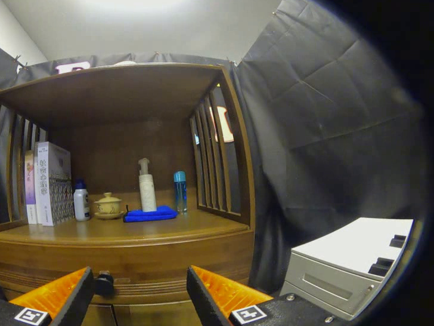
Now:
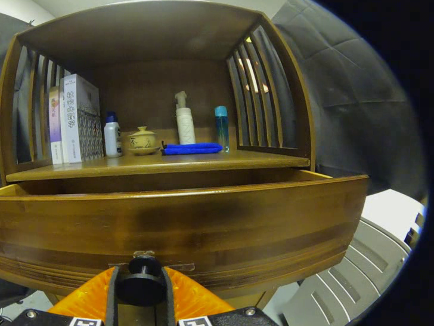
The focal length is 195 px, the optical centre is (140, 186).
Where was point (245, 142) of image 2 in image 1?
[203, 203]
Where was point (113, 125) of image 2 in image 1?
[81, 192]
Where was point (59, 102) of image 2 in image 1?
[34, 167]
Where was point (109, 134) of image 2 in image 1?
[78, 201]
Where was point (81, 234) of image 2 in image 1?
hidden
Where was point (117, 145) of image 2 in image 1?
[85, 210]
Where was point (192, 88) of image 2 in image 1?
[156, 148]
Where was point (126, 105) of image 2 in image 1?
[95, 167]
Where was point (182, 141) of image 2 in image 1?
[144, 206]
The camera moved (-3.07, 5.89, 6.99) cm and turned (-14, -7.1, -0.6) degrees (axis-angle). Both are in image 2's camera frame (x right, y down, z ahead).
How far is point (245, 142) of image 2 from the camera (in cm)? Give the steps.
Match in image 1: (203, 203)
Lens distortion: too large to triangulate
Estimated depth ≈ 49.7 cm
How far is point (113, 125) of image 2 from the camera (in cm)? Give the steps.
Match in image 1: (81, 192)
Lens distortion: too large to triangulate
Estimated depth ≈ 46.9 cm
